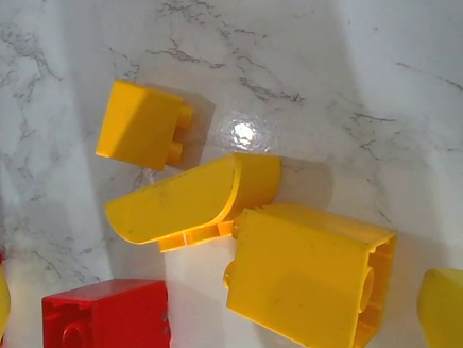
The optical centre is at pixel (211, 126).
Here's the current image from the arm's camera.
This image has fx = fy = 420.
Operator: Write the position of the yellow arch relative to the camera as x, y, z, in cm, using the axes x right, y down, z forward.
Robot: (-0.7, 2.5, 13.9)
